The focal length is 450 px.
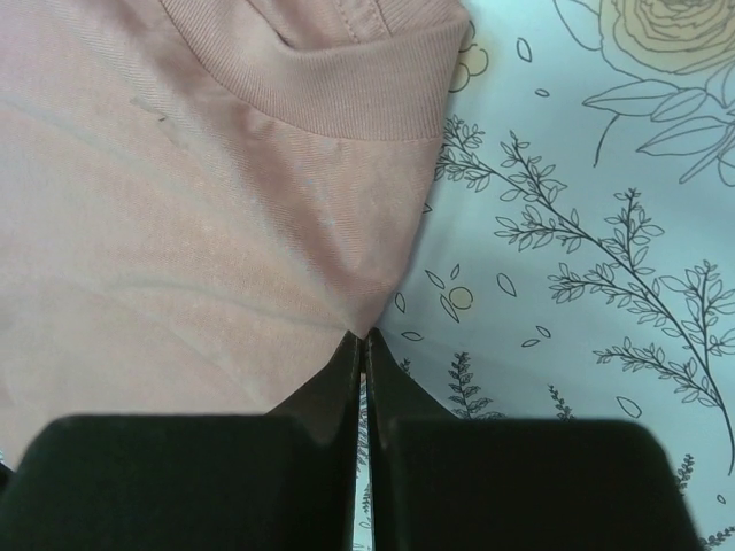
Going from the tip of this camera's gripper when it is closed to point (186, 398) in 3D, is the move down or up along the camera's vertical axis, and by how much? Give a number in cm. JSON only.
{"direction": "down", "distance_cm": 3.2}

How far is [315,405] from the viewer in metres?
0.084

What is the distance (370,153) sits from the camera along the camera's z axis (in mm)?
131

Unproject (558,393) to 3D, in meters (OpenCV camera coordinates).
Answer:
(0.059, 0.035, 0.138)

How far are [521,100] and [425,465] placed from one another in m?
0.105

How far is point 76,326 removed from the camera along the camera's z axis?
202 millimetres

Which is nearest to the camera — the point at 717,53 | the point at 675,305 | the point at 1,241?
the point at 717,53

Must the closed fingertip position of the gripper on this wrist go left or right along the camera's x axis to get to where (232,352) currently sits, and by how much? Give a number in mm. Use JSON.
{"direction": "left", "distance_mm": 51}

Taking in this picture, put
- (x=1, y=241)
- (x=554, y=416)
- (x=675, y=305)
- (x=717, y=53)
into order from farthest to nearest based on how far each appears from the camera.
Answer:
(x=1, y=241)
(x=554, y=416)
(x=675, y=305)
(x=717, y=53)

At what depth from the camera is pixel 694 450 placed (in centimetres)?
13.1

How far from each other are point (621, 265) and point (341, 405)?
0.277 ft

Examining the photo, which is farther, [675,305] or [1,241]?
[1,241]

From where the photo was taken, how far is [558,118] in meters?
0.111

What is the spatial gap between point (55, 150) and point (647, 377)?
0.711 ft

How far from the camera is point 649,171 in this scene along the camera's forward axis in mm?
109

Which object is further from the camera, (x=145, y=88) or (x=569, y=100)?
(x=145, y=88)

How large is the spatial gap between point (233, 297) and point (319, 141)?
66mm

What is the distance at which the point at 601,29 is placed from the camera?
102 millimetres

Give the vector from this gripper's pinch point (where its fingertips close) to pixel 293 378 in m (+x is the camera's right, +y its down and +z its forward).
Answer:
(-0.027, 0.018, 0.022)

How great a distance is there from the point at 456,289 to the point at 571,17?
7.5cm

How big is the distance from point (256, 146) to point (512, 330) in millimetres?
97

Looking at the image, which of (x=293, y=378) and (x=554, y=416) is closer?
(x=554, y=416)

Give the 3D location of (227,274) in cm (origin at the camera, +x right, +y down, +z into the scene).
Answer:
(-5.0, -0.2, 16.1)

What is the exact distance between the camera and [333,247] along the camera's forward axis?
5.65 inches

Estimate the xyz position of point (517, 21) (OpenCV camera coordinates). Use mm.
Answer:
(36, -62, 107)

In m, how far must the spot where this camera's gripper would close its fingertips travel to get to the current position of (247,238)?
0.052

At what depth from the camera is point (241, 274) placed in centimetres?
16.0
